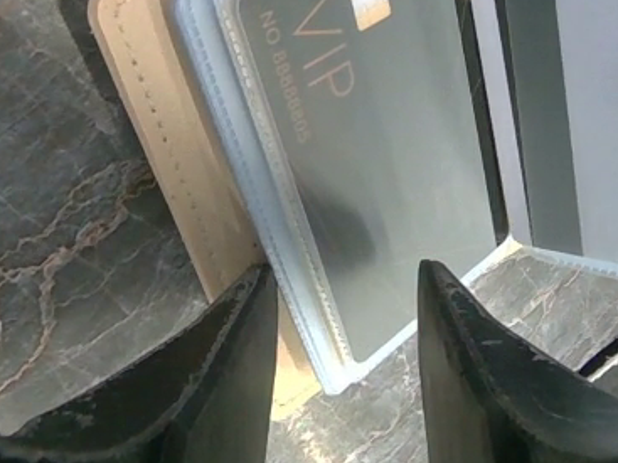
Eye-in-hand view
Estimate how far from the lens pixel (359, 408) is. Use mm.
189 mm
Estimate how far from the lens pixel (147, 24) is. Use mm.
118 mm
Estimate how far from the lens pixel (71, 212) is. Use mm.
129 mm
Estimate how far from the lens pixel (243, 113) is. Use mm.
128 mm
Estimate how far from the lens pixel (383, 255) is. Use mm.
158 mm
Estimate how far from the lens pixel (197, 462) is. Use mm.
74 mm
